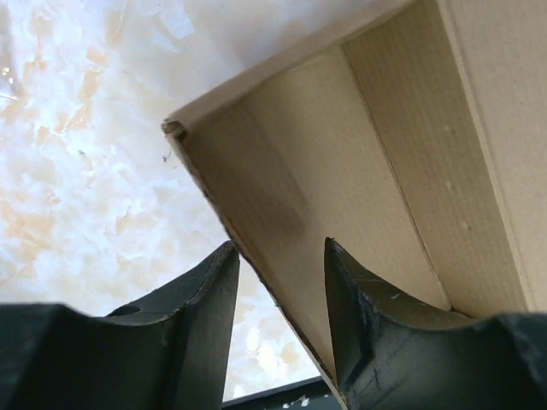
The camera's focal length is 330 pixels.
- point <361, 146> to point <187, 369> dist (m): 0.14
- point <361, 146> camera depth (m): 0.17
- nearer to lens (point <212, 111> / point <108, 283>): point <212, 111>
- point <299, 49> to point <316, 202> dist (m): 0.07
